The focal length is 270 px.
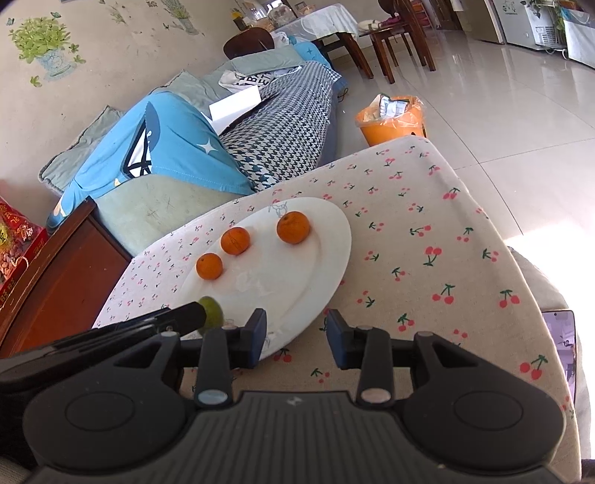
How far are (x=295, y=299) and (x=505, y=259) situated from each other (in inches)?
6.24

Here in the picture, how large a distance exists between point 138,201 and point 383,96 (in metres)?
0.65

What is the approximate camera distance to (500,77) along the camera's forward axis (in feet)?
3.44

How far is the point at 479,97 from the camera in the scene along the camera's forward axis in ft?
3.22

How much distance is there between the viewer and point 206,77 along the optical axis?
4.504 ft

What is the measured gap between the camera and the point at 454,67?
4.727 ft

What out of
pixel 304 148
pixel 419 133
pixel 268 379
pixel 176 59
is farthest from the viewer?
pixel 176 59

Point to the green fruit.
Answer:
[212, 314]

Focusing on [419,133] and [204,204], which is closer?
[204,204]

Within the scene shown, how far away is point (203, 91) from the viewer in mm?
1155

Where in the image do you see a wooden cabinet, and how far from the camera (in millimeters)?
[63, 275], 381 millimeters

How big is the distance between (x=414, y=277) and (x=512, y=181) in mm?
684

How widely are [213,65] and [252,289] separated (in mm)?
2003

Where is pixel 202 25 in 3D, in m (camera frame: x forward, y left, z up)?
(1.611, 0.741, 1.827)

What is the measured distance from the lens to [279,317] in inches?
8.21

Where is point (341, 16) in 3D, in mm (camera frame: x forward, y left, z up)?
(1638, -390, 1904)

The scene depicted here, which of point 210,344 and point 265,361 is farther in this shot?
point 265,361

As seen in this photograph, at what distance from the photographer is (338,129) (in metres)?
1.41

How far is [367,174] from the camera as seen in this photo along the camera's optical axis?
301 mm
